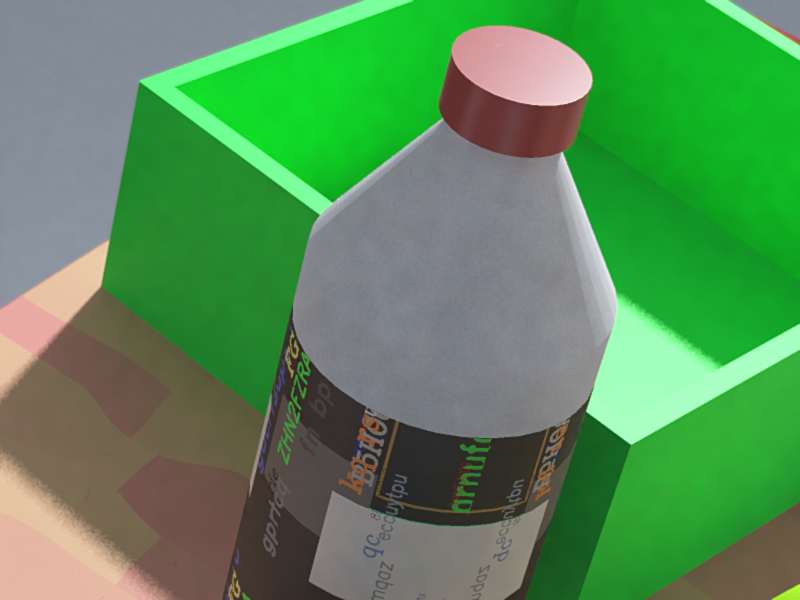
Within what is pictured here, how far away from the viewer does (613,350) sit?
0.810m

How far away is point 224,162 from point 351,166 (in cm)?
11.0

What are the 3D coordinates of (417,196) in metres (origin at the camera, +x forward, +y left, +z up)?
(0.585, -0.004, 0.022)

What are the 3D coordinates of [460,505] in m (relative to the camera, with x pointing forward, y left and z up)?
(0.606, -0.013, -0.045)

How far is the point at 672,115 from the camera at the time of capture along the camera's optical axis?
87.5cm

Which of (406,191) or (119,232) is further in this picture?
(119,232)

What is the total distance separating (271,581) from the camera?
635 millimetres

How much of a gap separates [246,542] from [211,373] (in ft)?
0.420

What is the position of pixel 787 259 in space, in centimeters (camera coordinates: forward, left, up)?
(86.2, -12.0, 1.3)

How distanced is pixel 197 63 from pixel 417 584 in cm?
20.0

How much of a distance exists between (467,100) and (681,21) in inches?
11.85

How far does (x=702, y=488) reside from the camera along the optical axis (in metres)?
0.716

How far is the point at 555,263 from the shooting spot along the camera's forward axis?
58.8 cm

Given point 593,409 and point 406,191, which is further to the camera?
point 593,409

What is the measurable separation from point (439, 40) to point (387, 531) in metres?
0.261

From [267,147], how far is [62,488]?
13.4 cm

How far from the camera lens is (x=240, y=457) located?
741 mm

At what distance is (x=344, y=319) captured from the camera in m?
0.590

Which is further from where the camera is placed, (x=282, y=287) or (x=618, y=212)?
(x=618, y=212)

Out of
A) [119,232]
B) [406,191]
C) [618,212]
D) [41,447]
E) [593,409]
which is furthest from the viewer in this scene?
[618,212]

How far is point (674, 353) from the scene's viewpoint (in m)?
0.816

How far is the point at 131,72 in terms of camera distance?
2.651 metres

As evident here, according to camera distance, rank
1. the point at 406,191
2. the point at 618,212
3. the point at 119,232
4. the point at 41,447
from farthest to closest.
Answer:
1. the point at 618,212
2. the point at 119,232
3. the point at 41,447
4. the point at 406,191
